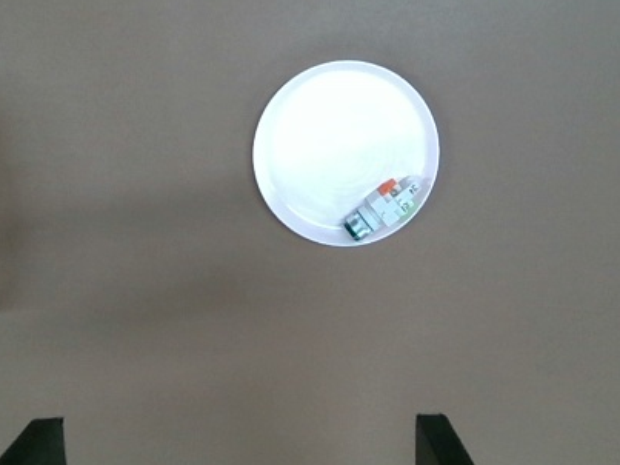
Question: how far to strafe and how far to raise or lower to aim at the white-and-orange scrap at column 385, row 208
(Unit: inches) Answer in JSON. Use signs: + is right and up.
Answer: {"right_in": 4.6, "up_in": 0.5}

Question: Let me know the depth of the white-and-orange scrap at column 385, row 208. (Unit: inches) Answer in JSON.
Answer: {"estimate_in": 22.9}

